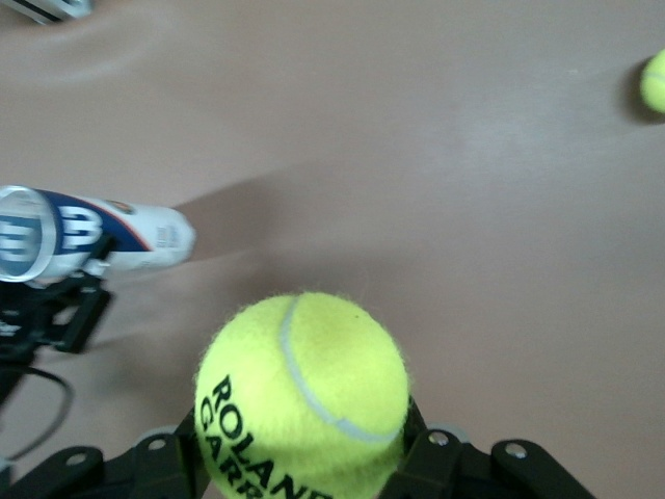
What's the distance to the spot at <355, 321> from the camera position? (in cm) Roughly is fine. ~12 cm
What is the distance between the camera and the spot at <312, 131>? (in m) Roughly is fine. ~0.47 m
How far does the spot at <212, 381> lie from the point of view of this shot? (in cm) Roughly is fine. ~11 cm
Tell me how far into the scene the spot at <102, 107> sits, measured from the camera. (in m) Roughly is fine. ~0.51 m
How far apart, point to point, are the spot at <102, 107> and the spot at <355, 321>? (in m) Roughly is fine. ~0.53 m
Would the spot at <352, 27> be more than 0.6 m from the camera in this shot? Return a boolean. false
